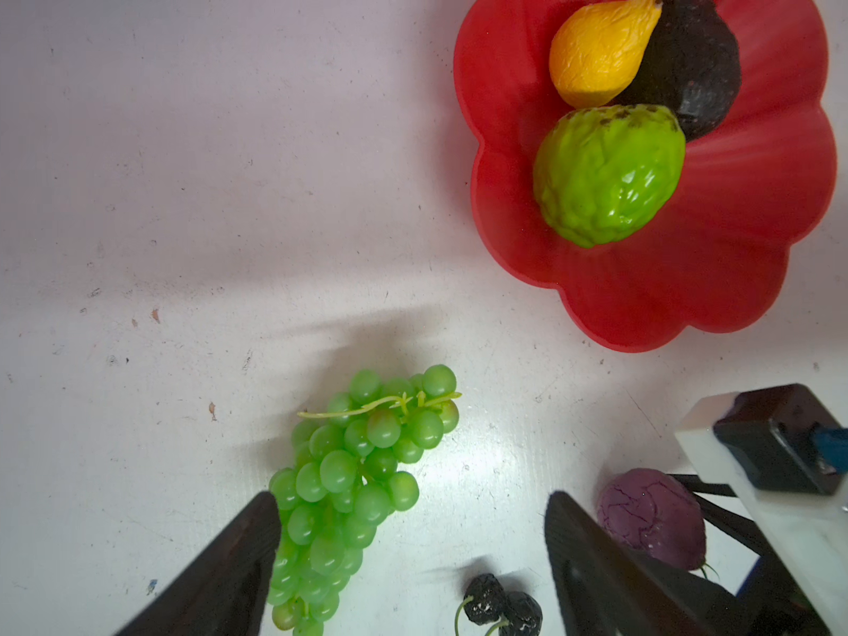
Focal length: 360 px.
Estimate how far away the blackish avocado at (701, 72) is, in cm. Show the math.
Actual size ≈ 5.9 cm
Opposite edges: (646, 45), (739, 90)
Apparent size = √((739 − 646)² + (90 − 45)²) = 103 px
Distance = focal length × actual size ÷ apparent size = 360 × 5.9 ÷ 103 = 20.6 cm
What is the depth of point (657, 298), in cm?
23.4
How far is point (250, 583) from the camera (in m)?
0.081
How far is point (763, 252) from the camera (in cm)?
23.2
